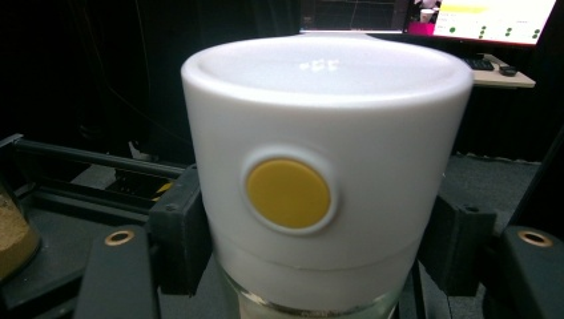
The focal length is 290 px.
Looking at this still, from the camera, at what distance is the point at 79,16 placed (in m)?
1.249

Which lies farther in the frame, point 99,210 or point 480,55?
point 480,55

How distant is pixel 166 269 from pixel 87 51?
158.6cm

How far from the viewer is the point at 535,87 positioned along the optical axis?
5.517 feet

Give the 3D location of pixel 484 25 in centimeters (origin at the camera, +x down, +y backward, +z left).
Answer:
(-62.9, -135.2, -95.9)

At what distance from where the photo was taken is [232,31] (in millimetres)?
1686

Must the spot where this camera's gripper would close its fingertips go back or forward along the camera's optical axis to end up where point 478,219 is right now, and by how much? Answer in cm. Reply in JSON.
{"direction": "back", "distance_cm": 4.5}

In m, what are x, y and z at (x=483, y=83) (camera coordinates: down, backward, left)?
(-0.319, -1.201, -0.845)

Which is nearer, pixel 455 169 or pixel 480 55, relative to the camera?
pixel 480 55

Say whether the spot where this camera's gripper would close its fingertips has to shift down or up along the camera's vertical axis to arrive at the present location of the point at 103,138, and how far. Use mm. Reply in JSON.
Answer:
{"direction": "up", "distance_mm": 112}

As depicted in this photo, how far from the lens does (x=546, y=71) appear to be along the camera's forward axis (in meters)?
1.622

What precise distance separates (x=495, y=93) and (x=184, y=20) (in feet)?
6.081

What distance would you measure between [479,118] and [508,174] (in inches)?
15.80

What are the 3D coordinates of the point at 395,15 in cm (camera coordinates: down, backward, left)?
(-76.6, -152.6, -60.7)

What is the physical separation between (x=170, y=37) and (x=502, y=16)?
5.216 feet

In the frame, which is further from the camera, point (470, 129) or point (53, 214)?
point (470, 129)

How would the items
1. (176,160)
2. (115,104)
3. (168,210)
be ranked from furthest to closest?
(176,160), (115,104), (168,210)

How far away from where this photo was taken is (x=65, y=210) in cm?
21.4

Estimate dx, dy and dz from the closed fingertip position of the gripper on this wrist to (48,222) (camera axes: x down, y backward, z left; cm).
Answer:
(3.8, -9.1, 17.4)

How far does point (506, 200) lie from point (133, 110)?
84.37 inches

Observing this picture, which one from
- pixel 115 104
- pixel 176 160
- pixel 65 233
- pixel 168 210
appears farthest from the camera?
pixel 176 160

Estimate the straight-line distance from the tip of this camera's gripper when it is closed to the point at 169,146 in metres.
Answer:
1.844

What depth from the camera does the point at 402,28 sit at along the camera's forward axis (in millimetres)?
1539

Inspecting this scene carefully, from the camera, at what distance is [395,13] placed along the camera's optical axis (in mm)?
1525

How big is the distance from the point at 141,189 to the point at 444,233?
1803 mm

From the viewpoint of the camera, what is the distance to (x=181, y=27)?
1.473m

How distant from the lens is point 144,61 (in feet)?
5.149
